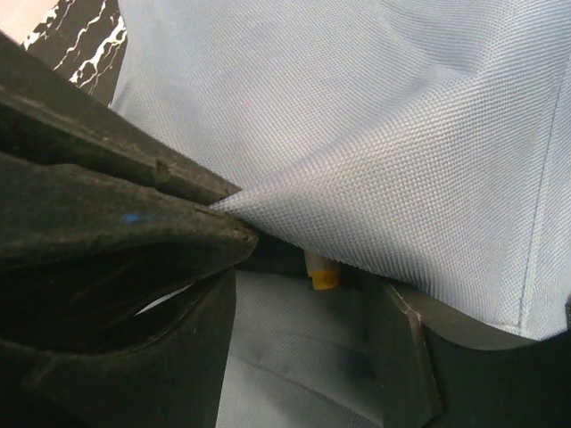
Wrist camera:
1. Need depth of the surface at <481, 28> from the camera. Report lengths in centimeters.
I'd say 10.8 cm.
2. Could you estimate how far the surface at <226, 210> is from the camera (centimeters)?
Looks like 9.3 cm.
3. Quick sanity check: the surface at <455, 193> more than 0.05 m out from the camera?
yes
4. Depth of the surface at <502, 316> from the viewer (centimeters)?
It's about 11.8 cm away.
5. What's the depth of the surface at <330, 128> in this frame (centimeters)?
12.6 cm from the camera.
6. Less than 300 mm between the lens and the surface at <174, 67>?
yes
